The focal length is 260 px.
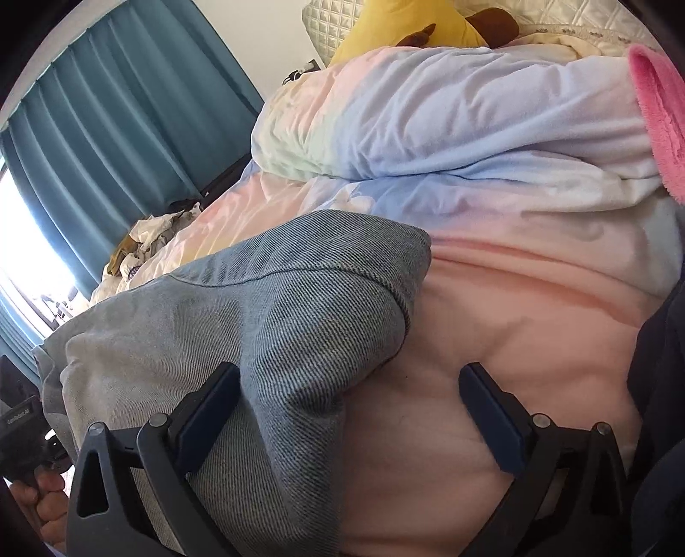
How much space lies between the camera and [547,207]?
11.8 centimetres

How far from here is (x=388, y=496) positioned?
0.256 ft

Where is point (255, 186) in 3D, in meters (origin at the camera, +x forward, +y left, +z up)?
(0.525, 0.206, 0.225)

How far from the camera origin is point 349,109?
0.238 meters

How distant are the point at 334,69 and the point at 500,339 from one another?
428 millimetres

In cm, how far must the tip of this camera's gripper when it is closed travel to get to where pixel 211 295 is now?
10.4

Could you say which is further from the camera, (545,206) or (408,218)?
(408,218)

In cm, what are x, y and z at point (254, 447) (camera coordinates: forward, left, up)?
(8.3, 3.6, -6.2)

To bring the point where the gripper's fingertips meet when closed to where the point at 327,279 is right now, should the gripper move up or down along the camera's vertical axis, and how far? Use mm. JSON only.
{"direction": "up", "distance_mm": 39}

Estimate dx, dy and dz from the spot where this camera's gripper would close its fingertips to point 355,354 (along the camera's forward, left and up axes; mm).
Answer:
(-46, -1, 15)

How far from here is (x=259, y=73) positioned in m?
1.105

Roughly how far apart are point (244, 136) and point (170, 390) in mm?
1788

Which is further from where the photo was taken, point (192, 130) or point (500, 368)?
point (192, 130)

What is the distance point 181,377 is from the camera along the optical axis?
0.117 meters

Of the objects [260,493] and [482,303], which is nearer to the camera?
[260,493]

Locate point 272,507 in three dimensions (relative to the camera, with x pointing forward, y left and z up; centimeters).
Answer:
(6.4, 2.6, -7.6)

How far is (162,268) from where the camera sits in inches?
19.78

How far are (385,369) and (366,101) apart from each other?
9.71 inches

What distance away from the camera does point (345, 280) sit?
9.6 centimetres

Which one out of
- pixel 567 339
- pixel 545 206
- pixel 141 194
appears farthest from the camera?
pixel 141 194

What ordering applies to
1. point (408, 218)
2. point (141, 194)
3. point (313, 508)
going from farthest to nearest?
1. point (141, 194)
2. point (408, 218)
3. point (313, 508)

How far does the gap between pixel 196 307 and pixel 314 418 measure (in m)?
0.127

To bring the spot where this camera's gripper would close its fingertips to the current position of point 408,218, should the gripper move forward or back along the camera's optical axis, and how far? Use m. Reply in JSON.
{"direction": "forward", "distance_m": 0.064}

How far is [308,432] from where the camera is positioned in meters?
0.071

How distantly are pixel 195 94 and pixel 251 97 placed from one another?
38.6 centimetres

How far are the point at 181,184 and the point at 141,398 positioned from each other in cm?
166.7

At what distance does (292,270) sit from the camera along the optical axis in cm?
11.2
